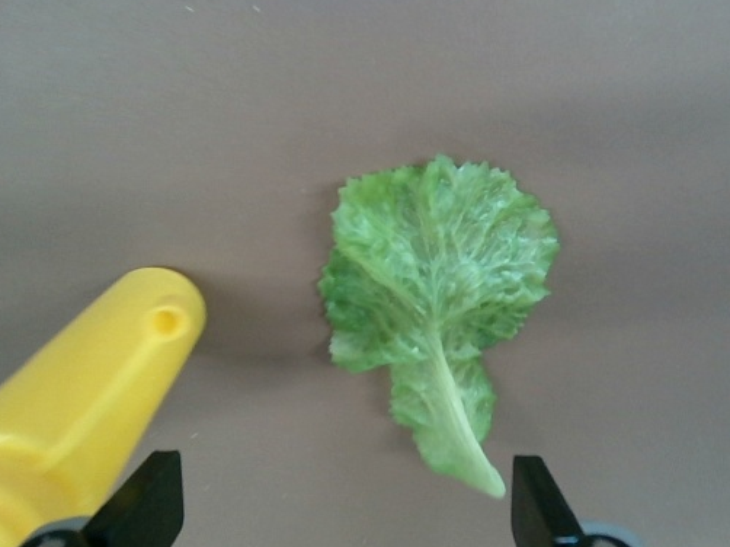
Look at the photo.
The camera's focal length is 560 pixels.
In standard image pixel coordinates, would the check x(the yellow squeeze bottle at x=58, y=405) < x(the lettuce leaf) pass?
yes

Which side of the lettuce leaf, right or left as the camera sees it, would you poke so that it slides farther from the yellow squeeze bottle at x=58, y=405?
left

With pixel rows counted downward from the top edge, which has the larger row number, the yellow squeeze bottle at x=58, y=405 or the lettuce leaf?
the yellow squeeze bottle

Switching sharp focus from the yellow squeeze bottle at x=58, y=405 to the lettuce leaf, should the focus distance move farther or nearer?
farther

